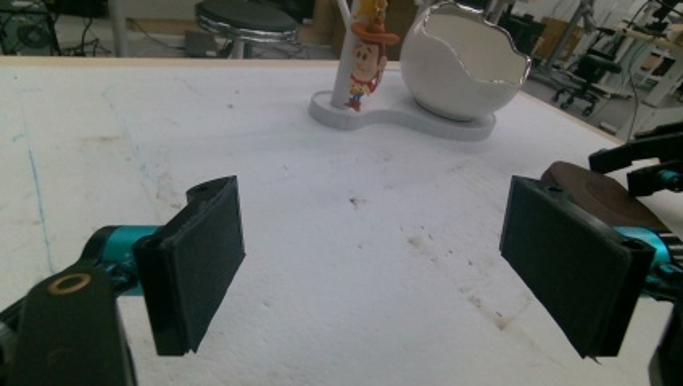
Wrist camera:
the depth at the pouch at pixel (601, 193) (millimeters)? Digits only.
297

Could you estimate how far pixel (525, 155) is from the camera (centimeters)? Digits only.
39.8

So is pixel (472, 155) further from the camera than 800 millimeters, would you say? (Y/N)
N

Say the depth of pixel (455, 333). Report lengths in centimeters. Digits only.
18.2

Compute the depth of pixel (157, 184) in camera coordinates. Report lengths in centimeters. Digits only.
21.7

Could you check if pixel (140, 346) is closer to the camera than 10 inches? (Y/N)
Y

